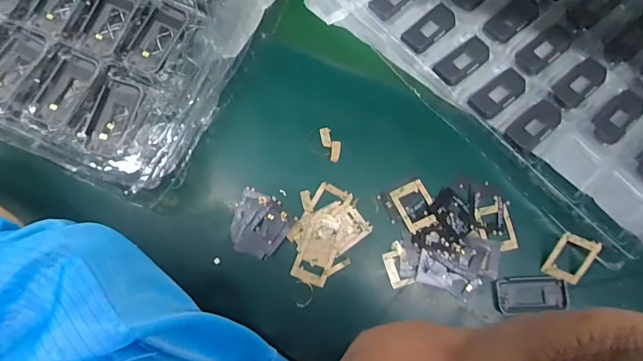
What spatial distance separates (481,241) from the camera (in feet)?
1.507

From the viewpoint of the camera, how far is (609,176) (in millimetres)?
471

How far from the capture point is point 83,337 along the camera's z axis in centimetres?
23.4

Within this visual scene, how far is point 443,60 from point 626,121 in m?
0.230

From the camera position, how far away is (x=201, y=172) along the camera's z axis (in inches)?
19.51

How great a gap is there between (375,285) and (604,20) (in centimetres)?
44.1

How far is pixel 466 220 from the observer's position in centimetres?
46.6

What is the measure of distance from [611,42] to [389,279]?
0.403 metres

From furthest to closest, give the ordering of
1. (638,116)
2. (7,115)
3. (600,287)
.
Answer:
(638,116) → (600,287) → (7,115)

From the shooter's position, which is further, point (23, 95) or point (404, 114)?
point (404, 114)

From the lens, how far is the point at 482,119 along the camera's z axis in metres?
0.484

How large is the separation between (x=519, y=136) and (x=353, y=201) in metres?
0.208

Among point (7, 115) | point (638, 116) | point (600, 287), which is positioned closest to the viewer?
point (7, 115)

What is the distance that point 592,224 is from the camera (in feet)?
1.446

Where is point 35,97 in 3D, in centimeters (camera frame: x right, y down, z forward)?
(-27.7, -8.0, 39.6)

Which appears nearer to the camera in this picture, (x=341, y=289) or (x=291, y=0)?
(x=341, y=289)

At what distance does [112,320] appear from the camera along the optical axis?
24.5 centimetres

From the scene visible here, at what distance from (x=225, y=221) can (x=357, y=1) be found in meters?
0.327

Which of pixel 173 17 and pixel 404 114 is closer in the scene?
pixel 173 17

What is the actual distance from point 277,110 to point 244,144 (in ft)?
0.192

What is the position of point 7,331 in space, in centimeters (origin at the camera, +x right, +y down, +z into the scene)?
(-18.9, 9.1, 24.7)

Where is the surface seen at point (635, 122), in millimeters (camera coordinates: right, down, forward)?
(378, -70, 492)

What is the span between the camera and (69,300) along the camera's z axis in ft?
0.779
